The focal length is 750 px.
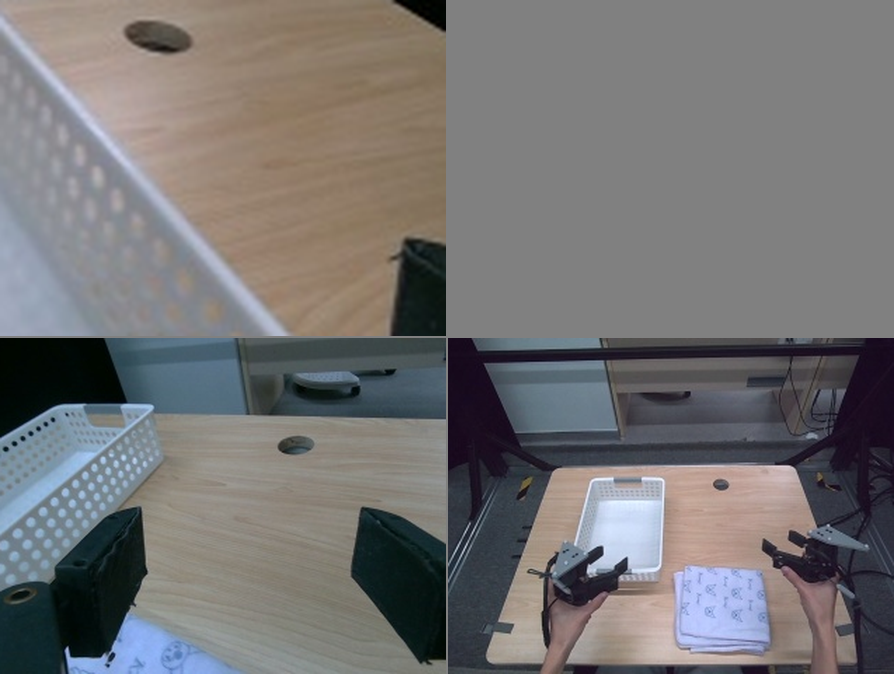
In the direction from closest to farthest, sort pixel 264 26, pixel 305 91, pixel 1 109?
pixel 1 109 → pixel 305 91 → pixel 264 26

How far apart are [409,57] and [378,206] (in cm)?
21.0

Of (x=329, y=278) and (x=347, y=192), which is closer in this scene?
(x=329, y=278)

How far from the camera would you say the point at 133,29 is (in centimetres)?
55.2

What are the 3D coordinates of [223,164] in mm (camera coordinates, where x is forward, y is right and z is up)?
(435, -1, 1)

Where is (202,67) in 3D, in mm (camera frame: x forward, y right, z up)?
(526, -16, 67)

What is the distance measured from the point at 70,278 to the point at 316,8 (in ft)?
1.326

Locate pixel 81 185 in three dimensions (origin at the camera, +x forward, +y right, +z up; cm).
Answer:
(29.5, -5.6, -0.7)

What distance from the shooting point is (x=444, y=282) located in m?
0.094

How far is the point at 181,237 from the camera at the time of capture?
0.247 meters

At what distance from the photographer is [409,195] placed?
0.452m

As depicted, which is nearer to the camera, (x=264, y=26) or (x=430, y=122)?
(x=430, y=122)

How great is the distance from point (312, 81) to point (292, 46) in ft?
0.163

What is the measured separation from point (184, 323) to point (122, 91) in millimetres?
250

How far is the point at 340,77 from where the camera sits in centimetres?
55.8

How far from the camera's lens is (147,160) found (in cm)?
42.0

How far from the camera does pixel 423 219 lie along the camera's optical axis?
436 millimetres

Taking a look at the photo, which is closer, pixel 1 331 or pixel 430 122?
pixel 1 331

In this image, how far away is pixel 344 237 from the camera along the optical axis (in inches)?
15.94

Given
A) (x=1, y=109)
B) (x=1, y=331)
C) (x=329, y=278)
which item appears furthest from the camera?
(x=329, y=278)

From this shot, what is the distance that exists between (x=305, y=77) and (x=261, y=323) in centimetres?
34.3

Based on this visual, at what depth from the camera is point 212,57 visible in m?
0.542

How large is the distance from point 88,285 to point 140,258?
0.143ft
